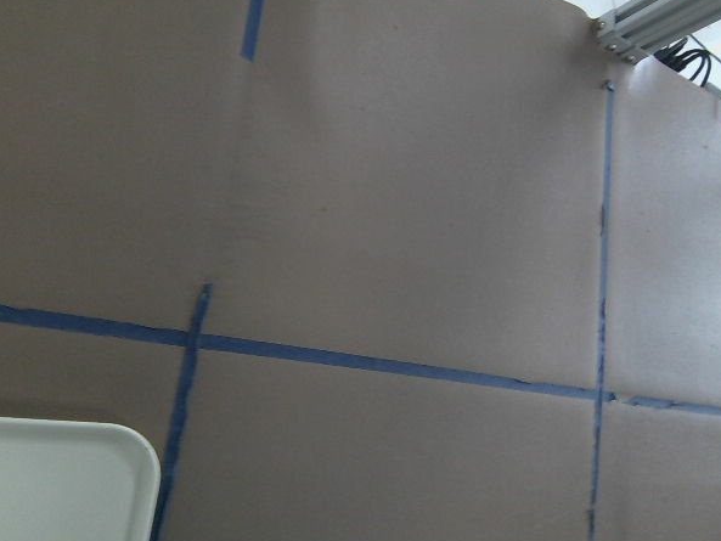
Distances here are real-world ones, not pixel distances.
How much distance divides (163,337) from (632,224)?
21.57 inches

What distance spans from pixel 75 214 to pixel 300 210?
151 mm

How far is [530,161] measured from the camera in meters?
0.588

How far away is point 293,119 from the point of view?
42.1 centimetres

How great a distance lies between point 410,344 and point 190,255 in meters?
0.200

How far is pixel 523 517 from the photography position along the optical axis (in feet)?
1.814

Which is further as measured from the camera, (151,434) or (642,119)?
(642,119)

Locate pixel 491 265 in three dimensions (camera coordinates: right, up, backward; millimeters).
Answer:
(127, 5, -544)

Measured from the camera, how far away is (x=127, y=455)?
1.104 feet

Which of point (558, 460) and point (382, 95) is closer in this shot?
point (382, 95)

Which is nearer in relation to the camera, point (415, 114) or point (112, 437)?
point (112, 437)

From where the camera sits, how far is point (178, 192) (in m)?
0.367

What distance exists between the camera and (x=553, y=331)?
0.604 meters

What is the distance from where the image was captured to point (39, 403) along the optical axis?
0.314 meters

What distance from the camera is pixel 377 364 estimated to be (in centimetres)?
45.5

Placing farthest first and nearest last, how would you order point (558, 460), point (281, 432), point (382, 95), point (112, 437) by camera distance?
point (558, 460), point (382, 95), point (281, 432), point (112, 437)

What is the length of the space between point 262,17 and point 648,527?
0.673 meters

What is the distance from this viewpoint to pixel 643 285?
665 mm

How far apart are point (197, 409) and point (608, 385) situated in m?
0.470

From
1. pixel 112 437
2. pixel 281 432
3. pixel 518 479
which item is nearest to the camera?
pixel 112 437

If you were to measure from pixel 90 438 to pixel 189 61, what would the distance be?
0.799 feet

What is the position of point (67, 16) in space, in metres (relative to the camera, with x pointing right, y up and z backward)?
(-0.171, 0.149, -0.335)

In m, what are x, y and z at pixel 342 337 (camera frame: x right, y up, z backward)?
(-0.014, -0.052, -0.436)
